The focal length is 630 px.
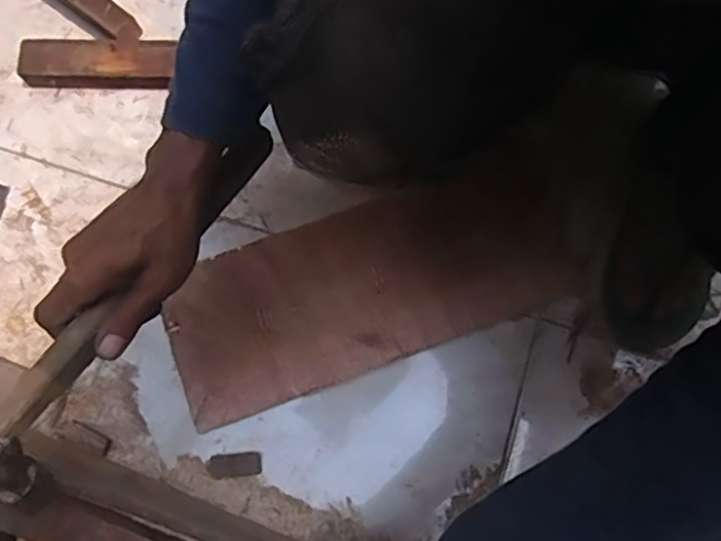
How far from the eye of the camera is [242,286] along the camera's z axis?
0.62m

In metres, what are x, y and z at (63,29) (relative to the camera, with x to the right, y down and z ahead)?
(-0.330, -0.268, 0.695)

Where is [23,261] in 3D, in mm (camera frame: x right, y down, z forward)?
(-338, -9, 628)

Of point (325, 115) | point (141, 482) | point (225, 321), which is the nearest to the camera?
point (325, 115)

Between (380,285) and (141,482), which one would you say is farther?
(380,285)

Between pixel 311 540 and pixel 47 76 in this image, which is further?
pixel 47 76

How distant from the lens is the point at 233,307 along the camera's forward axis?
0.61 meters

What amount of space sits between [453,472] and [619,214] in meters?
0.31

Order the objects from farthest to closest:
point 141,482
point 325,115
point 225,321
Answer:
point 225,321
point 141,482
point 325,115

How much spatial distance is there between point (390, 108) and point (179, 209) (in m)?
0.16

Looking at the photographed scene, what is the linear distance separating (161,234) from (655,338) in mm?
487

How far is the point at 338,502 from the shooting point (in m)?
0.58

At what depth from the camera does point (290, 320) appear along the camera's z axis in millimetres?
613

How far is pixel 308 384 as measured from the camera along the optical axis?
59.9 cm

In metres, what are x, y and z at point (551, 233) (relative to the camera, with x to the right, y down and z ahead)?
(0.198, -0.039, 0.646)

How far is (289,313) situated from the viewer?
2.015 feet

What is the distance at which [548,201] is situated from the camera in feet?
2.13

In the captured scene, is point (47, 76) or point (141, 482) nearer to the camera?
point (141, 482)

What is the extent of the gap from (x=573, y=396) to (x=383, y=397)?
188 mm

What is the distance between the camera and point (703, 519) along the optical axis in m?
0.30

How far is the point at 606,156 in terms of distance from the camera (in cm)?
63.9

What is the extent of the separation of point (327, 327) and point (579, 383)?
25.6 centimetres

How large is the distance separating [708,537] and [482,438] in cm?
31.2
